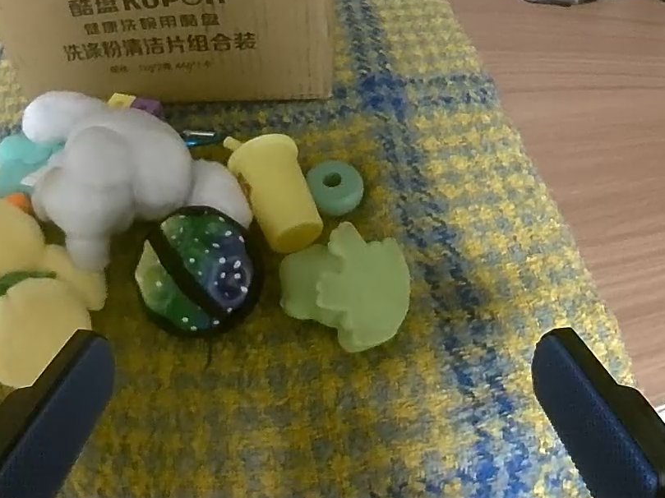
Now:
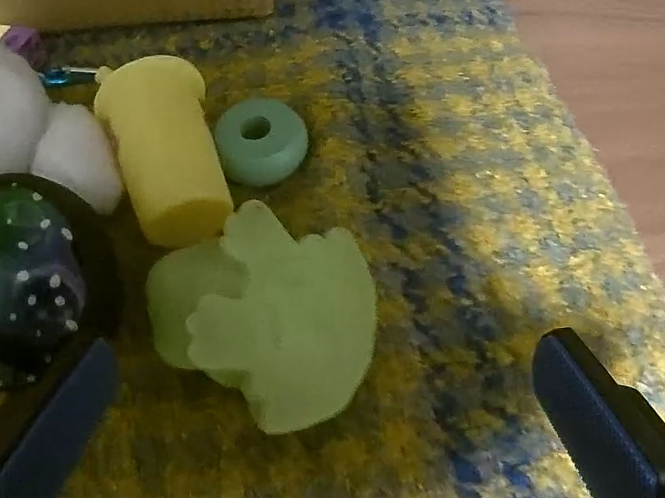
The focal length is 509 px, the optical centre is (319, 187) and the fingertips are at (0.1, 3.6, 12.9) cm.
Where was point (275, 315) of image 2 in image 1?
[359, 285]
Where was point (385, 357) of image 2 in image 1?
[414, 313]
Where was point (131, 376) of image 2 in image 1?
[264, 330]
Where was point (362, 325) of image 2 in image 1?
[403, 294]
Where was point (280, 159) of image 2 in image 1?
[349, 199]
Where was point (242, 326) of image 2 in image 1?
[343, 289]
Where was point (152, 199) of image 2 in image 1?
[277, 223]
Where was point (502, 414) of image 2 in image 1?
[484, 347]
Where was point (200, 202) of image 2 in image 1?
[307, 225]
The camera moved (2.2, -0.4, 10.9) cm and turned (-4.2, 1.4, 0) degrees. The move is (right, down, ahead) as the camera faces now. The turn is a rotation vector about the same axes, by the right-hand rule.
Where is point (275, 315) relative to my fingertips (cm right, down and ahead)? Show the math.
Match in image 1: (359, 285)
Lens distortion: small
Without the rotation = (359, 285) rotated by (4.2, -1.4, 0) degrees = (346, 247)
Shift in x = 346 - 275 = 71 px
Pixels from centre = 346 - 319 = 27 px
Depth = (focal length * move right - pixels from centre * move ahead) / shift = (509 * 2.2 - 27 * 10.9) / 71 = (1119.8 - 294.3) / 71 = 825.5 / 71 = 11.6 cm
Right of the camera = (x - centre x) * depth / focal length = (275 - 319) * 11.6 / 509 = -1.0 cm
Down from the camera = (y - centre y) * depth / focal length = (315 - 187) * 11.6 / 509 = 2.9 cm
Offset = (right, down, depth) - fingertips = (-1.0, 2.9, 11.6) - (0.1, 3.6, 12.9) = (-1.1, -0.7, -1.3) cm
Is that point where the fingertips would close? yes
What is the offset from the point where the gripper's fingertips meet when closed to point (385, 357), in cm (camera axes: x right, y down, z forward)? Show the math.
Match in image 1: (414, 313)
Lens distortion: small
Without the rotation = (414, 313) rotated by (4.2, -1.4, 0) degrees = (400, 274)
Shift in y = 274 - 357 = -83 px
Pixels from centre = 274 - 187 = 87 px
Depth = (focal length * move down - pixels from centre * move ahead) / shift = (509 * (-0.4) - 87 * 10.9) / (-83) = (-203.6 - 948.3) / (-83) = -1151.9 / (-83) = 13.9 cm
Right of the camera: about 1.9 cm
Down from the camera: about 4.9 cm
Offset = (right, down, depth) - fingertips = (1.9, 4.9, 13.9) - (0.1, 3.6, 12.9) = (1.8, 1.3, 1.0) cm
Is that point where the fingertips would close? maybe
